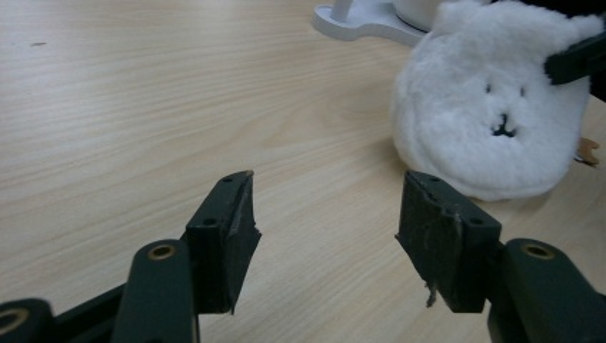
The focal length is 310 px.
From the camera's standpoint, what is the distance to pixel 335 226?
0.179m

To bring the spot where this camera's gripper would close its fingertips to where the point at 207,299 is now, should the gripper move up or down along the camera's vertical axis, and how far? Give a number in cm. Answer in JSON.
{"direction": "down", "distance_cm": 2.3}

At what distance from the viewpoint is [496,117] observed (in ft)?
0.685

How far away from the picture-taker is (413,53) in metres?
0.212

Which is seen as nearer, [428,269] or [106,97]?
[428,269]

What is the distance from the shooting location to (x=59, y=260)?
0.129m

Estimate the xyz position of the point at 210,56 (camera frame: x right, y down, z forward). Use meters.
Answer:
(-0.078, -0.098, 0.263)

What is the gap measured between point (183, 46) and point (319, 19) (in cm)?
16.3

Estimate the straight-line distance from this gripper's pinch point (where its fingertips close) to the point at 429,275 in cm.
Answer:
4.3

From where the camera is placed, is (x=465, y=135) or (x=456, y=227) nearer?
(x=456, y=227)

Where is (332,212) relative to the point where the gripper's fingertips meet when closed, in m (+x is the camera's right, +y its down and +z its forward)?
(0.008, 0.017, 0.072)

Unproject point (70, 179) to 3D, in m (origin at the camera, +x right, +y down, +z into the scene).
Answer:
(-0.117, 0.004, 0.154)

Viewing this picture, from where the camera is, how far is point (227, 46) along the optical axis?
0.281 metres

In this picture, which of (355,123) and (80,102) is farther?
(355,123)

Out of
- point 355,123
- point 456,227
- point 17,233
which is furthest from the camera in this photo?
point 355,123

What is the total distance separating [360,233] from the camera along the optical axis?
0.181m

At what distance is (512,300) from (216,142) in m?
0.174

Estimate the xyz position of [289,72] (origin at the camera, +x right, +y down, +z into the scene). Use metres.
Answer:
(-0.012, -0.090, 0.279)

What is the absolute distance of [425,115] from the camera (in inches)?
7.96

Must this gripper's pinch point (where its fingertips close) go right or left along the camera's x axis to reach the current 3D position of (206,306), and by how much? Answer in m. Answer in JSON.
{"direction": "left", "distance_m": 0.033}

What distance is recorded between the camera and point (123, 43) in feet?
0.794

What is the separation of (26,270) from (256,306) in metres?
0.094

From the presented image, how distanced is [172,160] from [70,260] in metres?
0.070

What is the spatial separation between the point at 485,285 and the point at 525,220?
198 mm

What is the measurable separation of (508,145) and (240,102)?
190mm

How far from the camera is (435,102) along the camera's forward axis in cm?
20.3

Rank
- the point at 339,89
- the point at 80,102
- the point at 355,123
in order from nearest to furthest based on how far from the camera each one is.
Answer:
the point at 80,102, the point at 355,123, the point at 339,89
